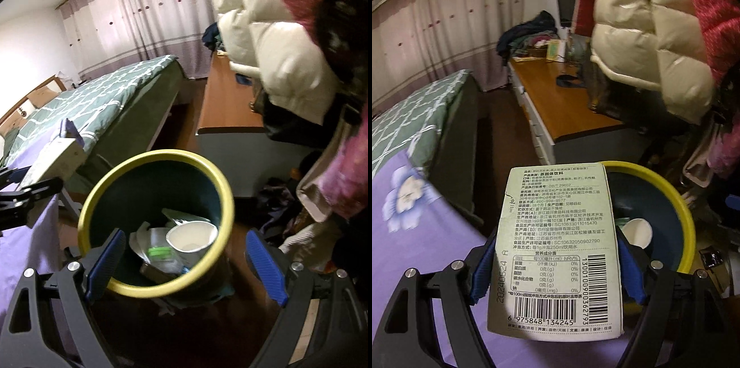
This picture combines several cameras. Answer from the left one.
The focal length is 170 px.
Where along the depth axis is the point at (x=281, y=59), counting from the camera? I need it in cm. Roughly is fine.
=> 14cm.
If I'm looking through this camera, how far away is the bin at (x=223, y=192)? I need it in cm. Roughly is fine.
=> 22cm.
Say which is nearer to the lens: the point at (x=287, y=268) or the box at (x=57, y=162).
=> The point at (x=287, y=268).
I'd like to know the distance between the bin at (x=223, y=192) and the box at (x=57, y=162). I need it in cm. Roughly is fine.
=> 20cm.
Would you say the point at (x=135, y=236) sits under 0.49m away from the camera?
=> Yes.
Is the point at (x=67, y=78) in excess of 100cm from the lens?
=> Yes.
